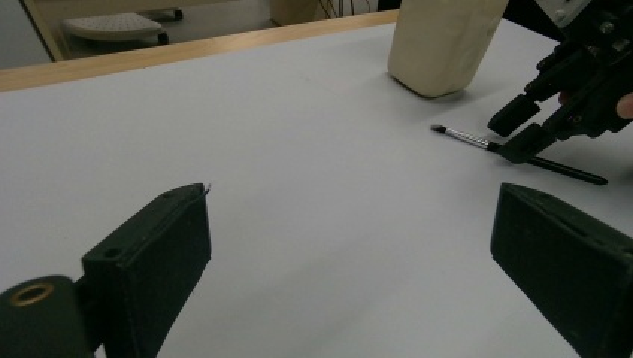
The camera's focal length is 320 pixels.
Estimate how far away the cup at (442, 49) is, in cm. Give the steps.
Physical span ≈ 9.7 cm
Edges: (391, 49), (487, 49)
Span in the image = 487 − 391 = 96 px
Depth = focal length × physical span ÷ span in the image = 320 × 9.7 ÷ 96 = 32.3 cm
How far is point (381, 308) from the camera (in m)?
0.19
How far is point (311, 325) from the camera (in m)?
0.17
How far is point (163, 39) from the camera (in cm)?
172.6
